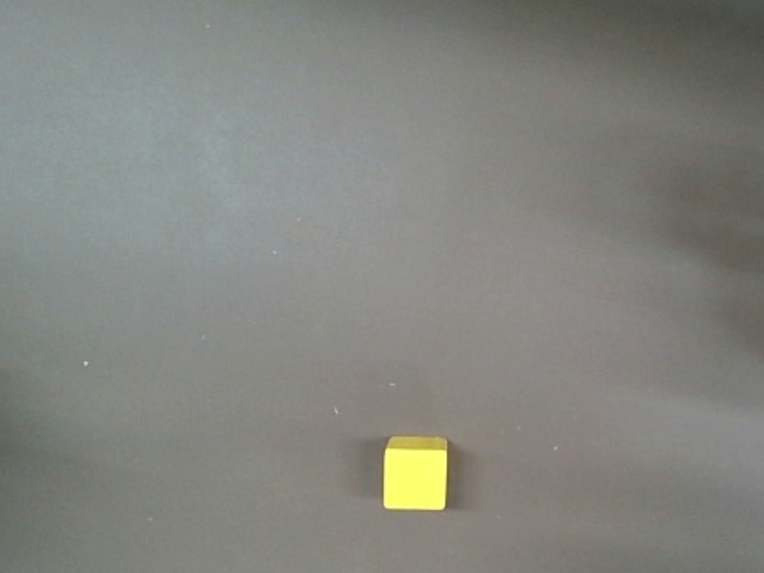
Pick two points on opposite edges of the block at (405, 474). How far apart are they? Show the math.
Real size: about 5.3 cm
Edges: (382, 474), (449, 474)
Size in the image = 449 - 382 = 67 px
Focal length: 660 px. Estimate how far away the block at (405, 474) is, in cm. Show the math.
Distance from the camera = focal length * real size / size in the image = 660 * 5.3 / 67 = 52.2 cm
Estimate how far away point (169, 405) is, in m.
0.571
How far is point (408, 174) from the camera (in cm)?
54.9
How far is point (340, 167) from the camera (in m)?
0.548
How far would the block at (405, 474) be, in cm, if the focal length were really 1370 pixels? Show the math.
Distance from the camera = focal length * real size / size in the image = 1370 * 5.3 / 67 = 108.4 cm
